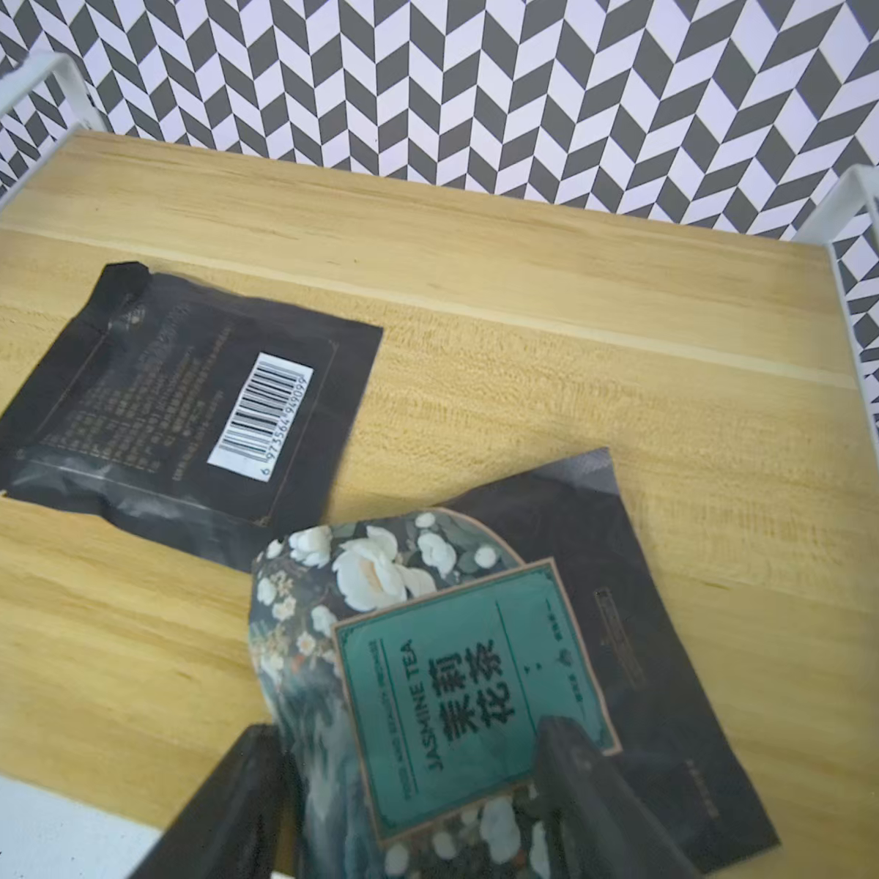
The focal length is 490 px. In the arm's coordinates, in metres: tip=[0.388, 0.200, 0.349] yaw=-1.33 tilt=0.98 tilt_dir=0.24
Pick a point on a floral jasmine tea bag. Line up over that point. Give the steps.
Floral jasmine tea bag: pixel (369, 562)
Where the gripper would land: (381, 739)
Offset right in the image ≈ -0.002 m
Offset up in the image ≈ 0.025 m
Image right, in the arm's axes = (cos(yaw), sin(yaw)) = (cos(-1.33), sin(-1.33)) = (0.238, -0.971)
Image up, in the arm's axes = (-sin(yaw), cos(yaw)) = (0.971, 0.238)
Move = offset right × image right + offset up × image up = -0.002 × (0.238, -0.971) + 0.025 × (0.971, 0.238) = (0.024, 0.008) m
Goal = tip + move = (0.388, 0.200) + (0.024, 0.008) = (0.412, 0.208) m
Distance to move = √(0.024² + 0.008²) = 0.025 m
Lined up to begin with (within 0.02 m)? 0.025 ≥ 0.02, so no
